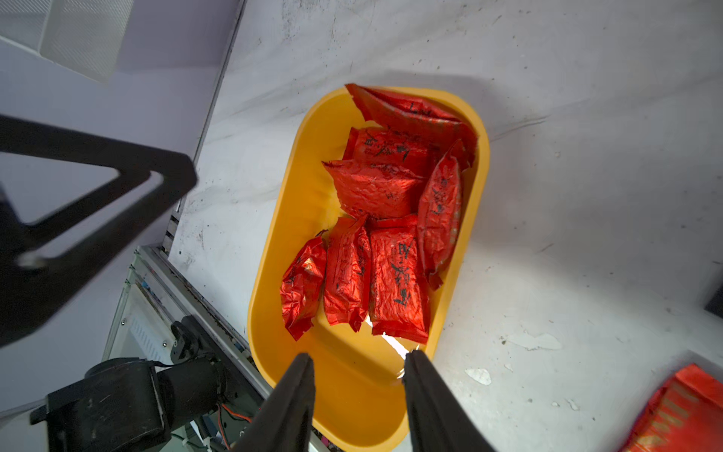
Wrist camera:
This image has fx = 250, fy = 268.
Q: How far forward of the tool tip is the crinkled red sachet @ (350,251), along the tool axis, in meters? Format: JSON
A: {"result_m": 0.123}
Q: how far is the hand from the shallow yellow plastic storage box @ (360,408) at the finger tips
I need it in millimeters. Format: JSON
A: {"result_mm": 144}
